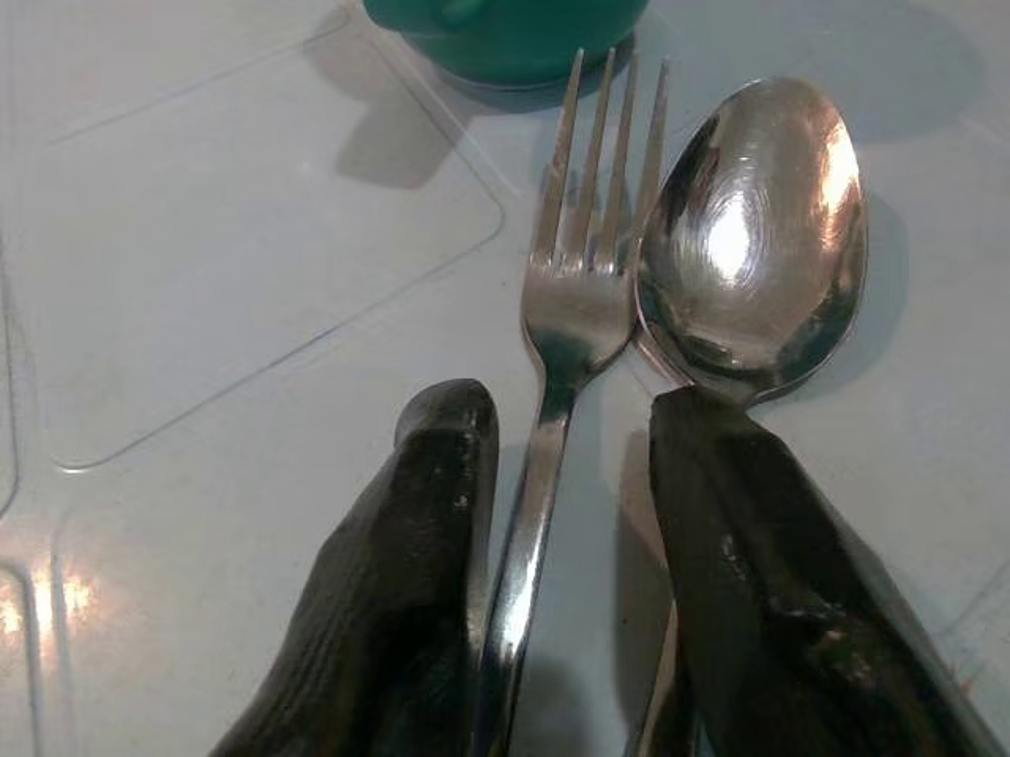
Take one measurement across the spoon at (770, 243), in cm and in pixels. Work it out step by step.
Actual size ≈ 4.1 cm
Edges: (658, 198), (861, 280)
Size in pixels = √((861 - 658)² + (280 - 198)²) = 219 px
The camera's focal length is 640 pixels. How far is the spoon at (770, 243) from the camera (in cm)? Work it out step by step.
Distance = focal length × actual size / size in pixels = 640 × 4.1 / 219 = 12.0 cm
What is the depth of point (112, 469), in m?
0.114
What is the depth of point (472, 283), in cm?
13.1
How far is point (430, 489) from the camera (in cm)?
7.2
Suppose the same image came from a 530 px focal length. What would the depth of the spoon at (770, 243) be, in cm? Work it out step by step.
Distance = focal length × actual size / size in pixels = 530 × 4.1 / 219 = 9.9 cm
